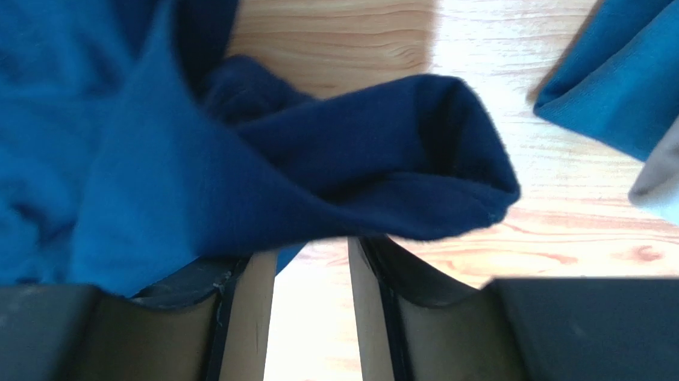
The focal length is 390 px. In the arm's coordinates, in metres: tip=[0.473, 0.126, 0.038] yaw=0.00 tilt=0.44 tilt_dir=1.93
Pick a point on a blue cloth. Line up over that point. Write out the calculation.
Blue cloth: at (618, 92)
Where the gripper would land: (318, 192)
Error right in the picture ~ 0.092 m
Error up in the picture ~ 0.052 m
Picture right, in the arm's axes = (cos(yaw), sin(yaw)) = (cos(0.00), sin(0.00)) = (1.000, 0.000)
Picture up, in the arm's axes = (-sin(yaw), cos(yaw)) = (0.000, 1.000)
Move = error right * picture right + error up * picture up = 0.092 * (1.000, 0.000) + 0.052 * (0.000, 1.000) = (0.092, 0.052) m
New position = tip + move = (0.473, 0.126) + (0.092, 0.052) = (0.565, 0.178) m
Distance to move = sqrt(0.092**2 + 0.052**2) = 0.106 m
Already lined up (within 0.02 m)? 0.106 >= 0.02, so no
